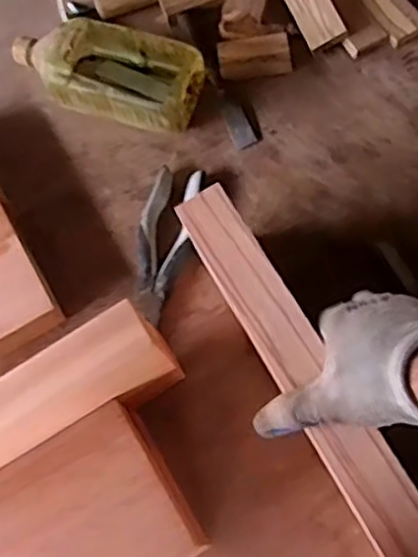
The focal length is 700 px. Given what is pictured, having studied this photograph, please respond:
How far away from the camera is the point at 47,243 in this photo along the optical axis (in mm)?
742

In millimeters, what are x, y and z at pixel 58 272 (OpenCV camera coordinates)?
(-157, -7, 733)

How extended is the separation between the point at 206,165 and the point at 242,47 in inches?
5.87

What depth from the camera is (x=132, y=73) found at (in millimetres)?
792

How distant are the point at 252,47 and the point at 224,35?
3.6 cm

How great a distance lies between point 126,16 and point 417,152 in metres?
0.376

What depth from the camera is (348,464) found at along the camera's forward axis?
513 mm

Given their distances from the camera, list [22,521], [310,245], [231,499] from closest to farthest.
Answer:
[22,521] → [231,499] → [310,245]

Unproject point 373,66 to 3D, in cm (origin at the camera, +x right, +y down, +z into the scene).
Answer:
(18.8, -24.3, 78.2)

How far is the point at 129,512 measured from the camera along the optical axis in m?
0.571

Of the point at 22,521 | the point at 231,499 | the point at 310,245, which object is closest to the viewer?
the point at 22,521

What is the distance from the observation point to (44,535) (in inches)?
22.25

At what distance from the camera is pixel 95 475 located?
1.899ft

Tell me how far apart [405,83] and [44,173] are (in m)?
0.416

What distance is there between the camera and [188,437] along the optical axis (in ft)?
2.178

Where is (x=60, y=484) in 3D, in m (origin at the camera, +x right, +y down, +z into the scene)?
(-0.119, 0.165, 0.576)

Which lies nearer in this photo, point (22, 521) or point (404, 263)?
point (22, 521)

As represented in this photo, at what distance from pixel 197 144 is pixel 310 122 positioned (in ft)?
0.418

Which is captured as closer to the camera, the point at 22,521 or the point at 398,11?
the point at 22,521

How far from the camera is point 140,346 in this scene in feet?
1.819

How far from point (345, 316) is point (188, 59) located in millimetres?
355

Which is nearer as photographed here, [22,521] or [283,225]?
[22,521]

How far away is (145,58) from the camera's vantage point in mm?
791
